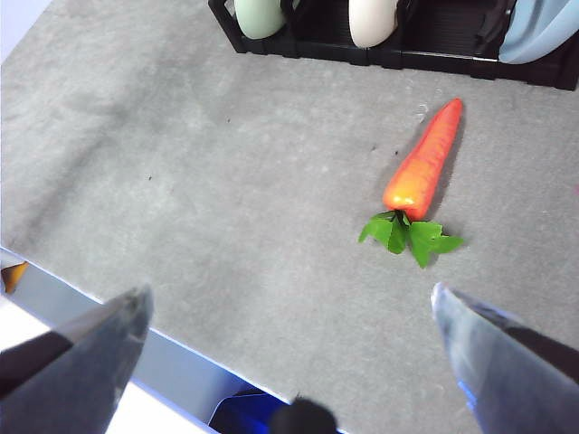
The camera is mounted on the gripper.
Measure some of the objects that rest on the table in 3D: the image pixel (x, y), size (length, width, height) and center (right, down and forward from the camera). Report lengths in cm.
1. orange toy carrot: [411, 191], [16.7, 7.0, 4.3], [13.5, -3.5, 35.8] cm

